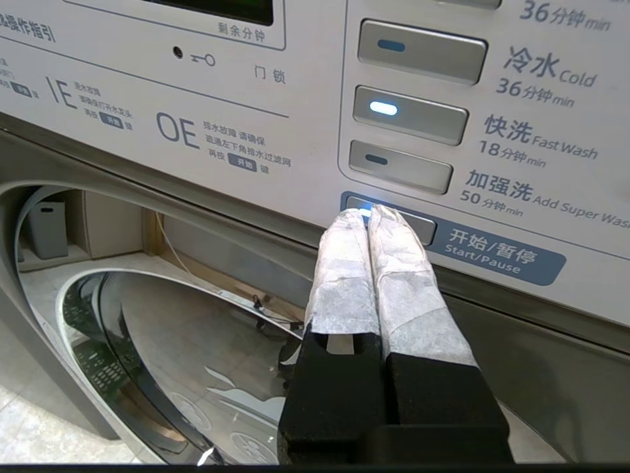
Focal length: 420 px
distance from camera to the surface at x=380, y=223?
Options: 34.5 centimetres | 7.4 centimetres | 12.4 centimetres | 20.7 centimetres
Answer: 12.4 centimetres
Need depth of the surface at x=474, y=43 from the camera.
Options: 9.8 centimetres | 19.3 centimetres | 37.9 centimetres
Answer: 9.8 centimetres
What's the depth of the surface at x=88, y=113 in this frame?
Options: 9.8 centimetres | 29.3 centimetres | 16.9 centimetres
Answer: 16.9 centimetres
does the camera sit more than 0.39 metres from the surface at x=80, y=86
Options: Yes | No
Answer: No
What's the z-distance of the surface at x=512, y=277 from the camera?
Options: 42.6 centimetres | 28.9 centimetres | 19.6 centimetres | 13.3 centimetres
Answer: 13.3 centimetres
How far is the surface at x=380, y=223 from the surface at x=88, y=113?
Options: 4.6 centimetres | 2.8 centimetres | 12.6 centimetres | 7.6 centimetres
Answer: 12.6 centimetres
